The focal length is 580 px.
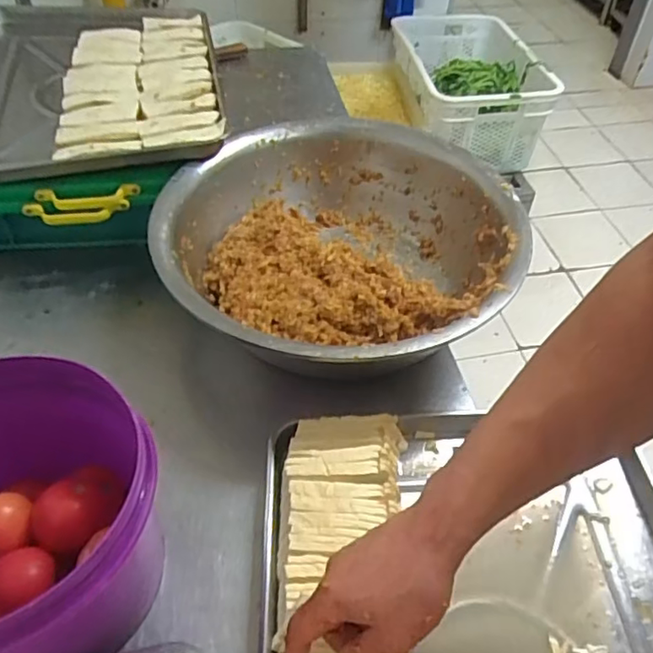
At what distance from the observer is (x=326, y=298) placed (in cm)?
72.7

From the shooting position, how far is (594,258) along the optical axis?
201.0 cm

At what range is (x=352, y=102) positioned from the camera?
2.16 meters

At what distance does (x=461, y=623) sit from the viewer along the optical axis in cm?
55.2

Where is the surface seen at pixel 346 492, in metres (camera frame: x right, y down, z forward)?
(0.021, 0.166, 0.591)

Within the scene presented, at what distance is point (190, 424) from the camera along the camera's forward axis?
71.0 cm

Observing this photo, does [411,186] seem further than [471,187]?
Yes

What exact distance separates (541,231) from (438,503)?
1870mm

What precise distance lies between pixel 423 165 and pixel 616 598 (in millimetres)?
613

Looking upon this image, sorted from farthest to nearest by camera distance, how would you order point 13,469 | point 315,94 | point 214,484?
point 315,94 > point 214,484 > point 13,469

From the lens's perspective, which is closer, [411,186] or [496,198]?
[496,198]

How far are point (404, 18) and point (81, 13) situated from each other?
5.237 ft

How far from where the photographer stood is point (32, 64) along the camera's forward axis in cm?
104.6

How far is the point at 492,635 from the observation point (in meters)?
0.55

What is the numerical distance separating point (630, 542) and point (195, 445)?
48.4cm

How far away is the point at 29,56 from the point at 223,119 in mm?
492

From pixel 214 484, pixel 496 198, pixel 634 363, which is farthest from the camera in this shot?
pixel 496 198

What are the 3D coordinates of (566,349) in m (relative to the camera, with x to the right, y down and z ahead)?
(0.164, 0.015, 0.391)

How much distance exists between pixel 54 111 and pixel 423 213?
2.000 ft

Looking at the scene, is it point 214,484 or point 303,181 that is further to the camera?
point 303,181

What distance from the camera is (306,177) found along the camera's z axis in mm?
922

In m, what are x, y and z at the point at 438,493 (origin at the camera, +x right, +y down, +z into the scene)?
(0.080, 0.118, 0.417)

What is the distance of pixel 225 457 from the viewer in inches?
26.98
